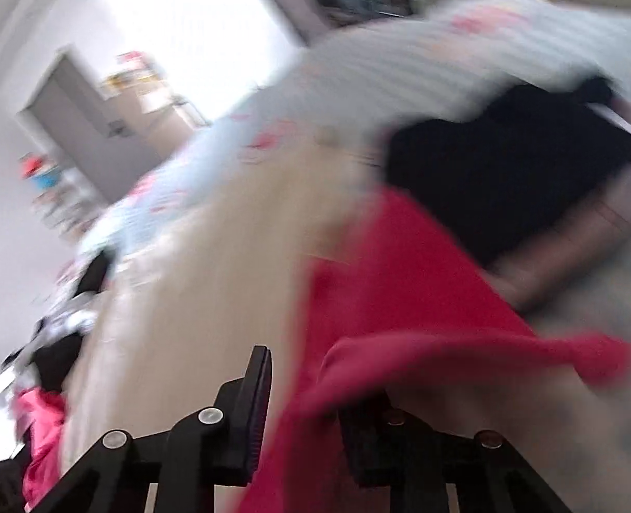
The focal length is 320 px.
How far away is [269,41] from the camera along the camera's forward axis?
65.45 inches

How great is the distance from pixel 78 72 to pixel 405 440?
10.193 ft

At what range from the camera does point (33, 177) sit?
79.40 inches

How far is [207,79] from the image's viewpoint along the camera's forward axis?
1.802m

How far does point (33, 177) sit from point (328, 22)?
2762 millimetres

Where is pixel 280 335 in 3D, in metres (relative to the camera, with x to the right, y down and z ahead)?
(-0.029, 0.068, 0.269)

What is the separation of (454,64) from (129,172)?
9.355ft

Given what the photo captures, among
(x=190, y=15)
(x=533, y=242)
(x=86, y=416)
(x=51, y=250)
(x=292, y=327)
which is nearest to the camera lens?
(x=533, y=242)

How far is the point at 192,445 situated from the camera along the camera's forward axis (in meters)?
0.061

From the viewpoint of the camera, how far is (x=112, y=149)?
2340mm

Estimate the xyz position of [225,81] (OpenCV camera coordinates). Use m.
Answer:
(-0.565, -1.148, 1.820)

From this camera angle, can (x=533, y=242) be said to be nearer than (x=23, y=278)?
Yes

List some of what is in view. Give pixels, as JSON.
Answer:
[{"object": "dark folded garment", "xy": [507, 170]}, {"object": "red garment", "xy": [403, 299]}]

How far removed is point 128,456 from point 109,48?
2.783 m

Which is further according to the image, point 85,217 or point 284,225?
point 85,217

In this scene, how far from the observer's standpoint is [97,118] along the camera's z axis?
6.977 ft

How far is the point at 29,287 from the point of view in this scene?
5.656 feet

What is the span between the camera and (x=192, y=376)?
301mm
